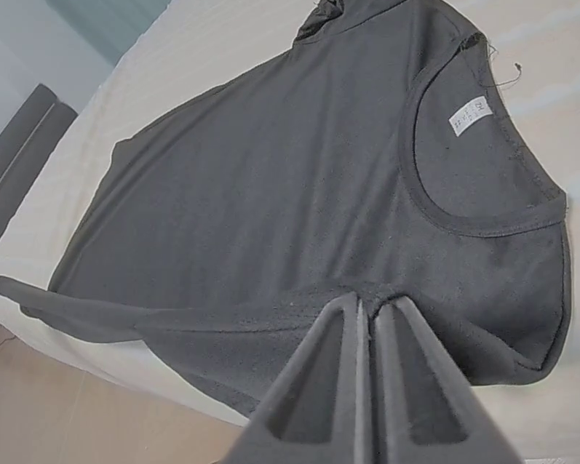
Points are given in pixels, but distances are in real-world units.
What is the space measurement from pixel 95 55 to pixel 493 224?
2.943 meters

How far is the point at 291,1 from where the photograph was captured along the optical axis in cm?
55.6

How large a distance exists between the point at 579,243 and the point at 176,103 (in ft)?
1.986

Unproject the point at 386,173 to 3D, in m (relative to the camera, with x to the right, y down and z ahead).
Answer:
(0.069, -0.040, 0.265)

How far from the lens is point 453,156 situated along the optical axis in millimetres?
237

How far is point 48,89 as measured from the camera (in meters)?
2.185

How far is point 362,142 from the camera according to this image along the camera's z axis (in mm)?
295

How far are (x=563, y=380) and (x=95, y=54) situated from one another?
3012 millimetres

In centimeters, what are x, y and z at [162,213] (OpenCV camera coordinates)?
(-14.7, -1.6, 44.4)

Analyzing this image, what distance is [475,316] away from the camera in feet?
0.607

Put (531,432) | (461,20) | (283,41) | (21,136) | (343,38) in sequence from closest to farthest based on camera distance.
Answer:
1. (531,432)
2. (461,20)
3. (343,38)
4. (283,41)
5. (21,136)

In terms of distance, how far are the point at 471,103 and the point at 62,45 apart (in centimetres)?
282.0

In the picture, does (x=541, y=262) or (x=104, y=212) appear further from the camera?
(x=104, y=212)

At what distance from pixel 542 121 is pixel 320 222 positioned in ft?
0.560

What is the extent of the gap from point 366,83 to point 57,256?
567mm

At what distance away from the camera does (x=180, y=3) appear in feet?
3.992

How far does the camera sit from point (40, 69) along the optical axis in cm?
212.4

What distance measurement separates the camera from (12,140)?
2.054 metres

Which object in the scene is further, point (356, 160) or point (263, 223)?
point (263, 223)

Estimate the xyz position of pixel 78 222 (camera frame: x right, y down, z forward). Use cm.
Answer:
(-35.0, 0.1, 61.7)

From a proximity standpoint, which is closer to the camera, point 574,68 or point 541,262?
point 541,262

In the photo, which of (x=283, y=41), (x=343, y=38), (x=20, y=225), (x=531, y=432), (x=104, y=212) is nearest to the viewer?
(x=531, y=432)

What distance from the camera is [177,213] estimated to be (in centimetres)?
42.2
